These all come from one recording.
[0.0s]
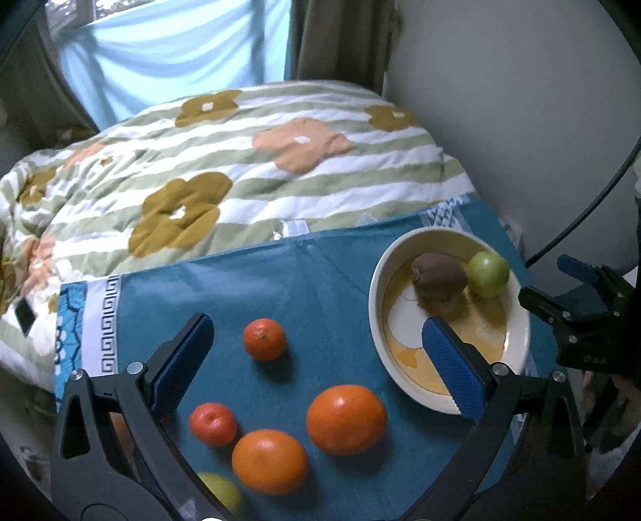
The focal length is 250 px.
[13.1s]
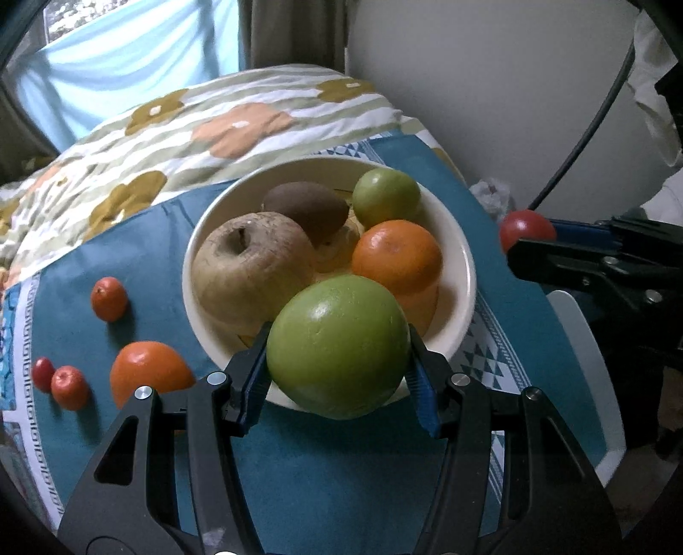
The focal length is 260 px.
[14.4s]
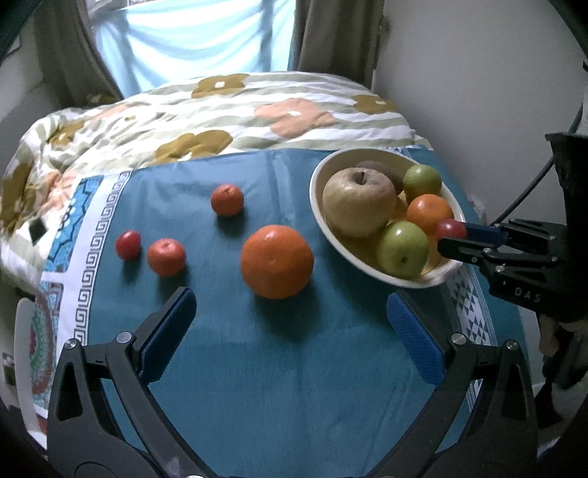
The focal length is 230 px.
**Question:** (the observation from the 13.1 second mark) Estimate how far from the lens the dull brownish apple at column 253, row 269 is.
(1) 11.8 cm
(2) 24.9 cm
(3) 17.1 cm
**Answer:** 1

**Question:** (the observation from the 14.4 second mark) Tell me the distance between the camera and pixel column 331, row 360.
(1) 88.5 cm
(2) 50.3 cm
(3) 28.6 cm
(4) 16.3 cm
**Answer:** 4

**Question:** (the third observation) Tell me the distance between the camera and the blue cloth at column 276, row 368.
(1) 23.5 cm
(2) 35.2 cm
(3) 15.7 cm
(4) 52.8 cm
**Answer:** 3

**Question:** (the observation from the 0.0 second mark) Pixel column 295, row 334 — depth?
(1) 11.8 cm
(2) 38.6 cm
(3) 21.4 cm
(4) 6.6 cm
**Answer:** 3

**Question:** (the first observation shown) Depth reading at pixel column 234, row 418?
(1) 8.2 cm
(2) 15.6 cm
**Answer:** 2

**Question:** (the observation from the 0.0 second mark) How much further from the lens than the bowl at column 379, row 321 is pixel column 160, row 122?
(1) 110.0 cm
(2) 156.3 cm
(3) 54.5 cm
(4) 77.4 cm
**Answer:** 3

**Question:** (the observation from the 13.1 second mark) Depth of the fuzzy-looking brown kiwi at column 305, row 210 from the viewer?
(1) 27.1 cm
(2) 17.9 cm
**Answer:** 2

